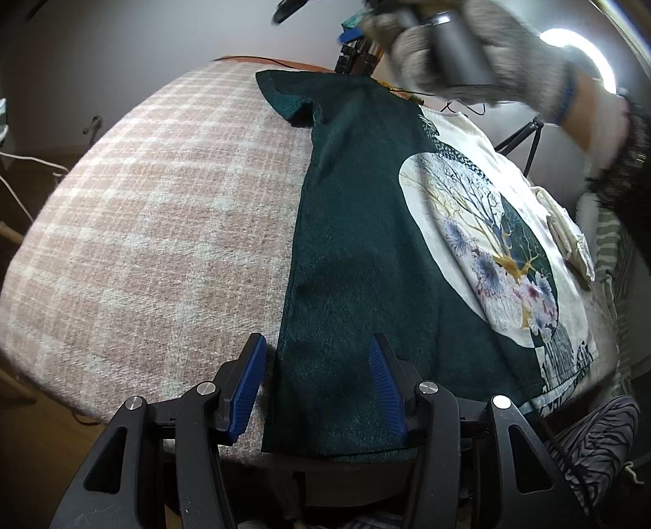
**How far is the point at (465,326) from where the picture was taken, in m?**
0.158

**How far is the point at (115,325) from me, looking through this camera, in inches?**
3.7

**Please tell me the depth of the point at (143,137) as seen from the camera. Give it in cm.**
17.3

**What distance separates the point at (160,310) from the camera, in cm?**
10.9

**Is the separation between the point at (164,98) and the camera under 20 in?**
Yes

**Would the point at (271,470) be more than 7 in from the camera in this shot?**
No

